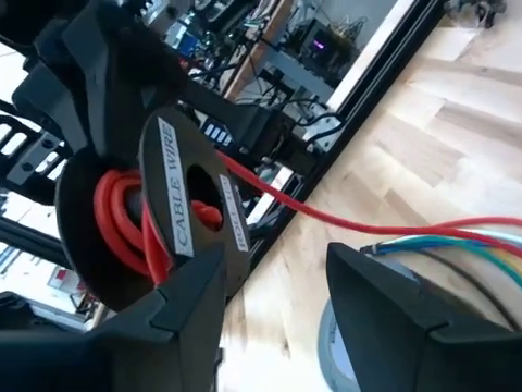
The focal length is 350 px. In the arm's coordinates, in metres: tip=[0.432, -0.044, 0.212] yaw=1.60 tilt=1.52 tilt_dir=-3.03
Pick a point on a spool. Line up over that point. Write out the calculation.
Spool: pixel (162, 207)
Spot straight below the gripper: (280, 252)
Offset right in the picture ≈ -0.005 m
Offset up in the picture ≈ -0.001 m
Picture right, in the arm's axes = (cos(yaw), sin(yaw)) = (cos(1.60), sin(1.60)) = (-0.029, 1.000)
Picture up, in the arm's axes = (-sin(yaw), cos(yaw)) = (-1.000, -0.029)
Move = offset right × picture right + offset up × picture up = -0.005 × (-0.029, 1.000) + (-0.001) × (-1.000, -0.029) = (0.001, -0.005) m
Target = tip + move = (0.432, -0.044) + (0.001, -0.005) = (0.433, -0.049) m
Distance to move = √(0.001² + (-0.005)²) = 0.005 m
Lined up before moving (within 0.02 m)? 0.005 < 0.02, so yes
